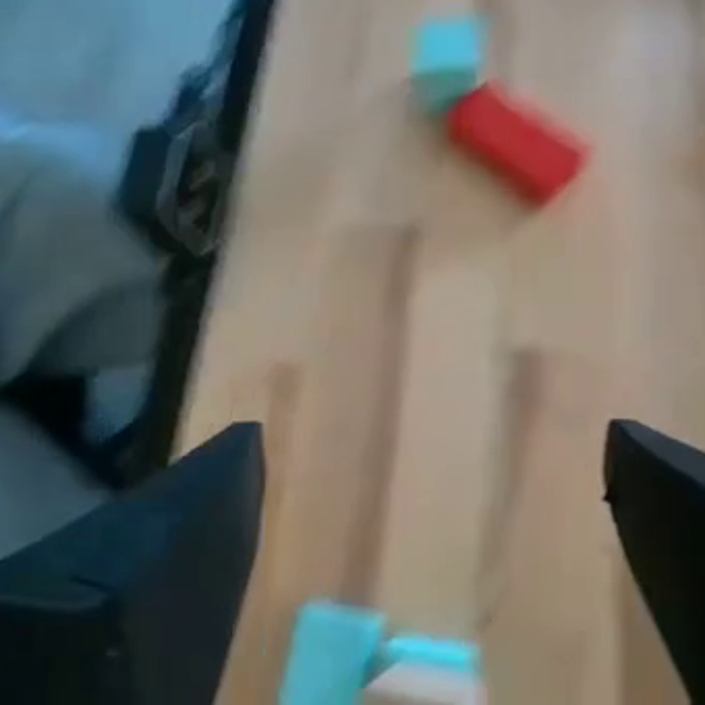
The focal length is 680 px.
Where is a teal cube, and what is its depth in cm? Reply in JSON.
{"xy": [444, 52], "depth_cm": 30.6}
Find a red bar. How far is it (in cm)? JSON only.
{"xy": [517, 139], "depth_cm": 30.2}
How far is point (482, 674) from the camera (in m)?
0.243
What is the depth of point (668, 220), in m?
0.292
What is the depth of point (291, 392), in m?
0.294
